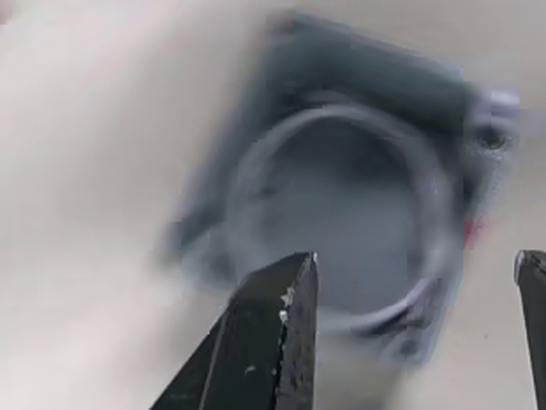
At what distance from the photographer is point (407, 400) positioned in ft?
0.608

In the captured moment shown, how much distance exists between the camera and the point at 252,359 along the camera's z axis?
0.229 ft

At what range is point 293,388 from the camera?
0.239 feet

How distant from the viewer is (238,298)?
7.9 cm
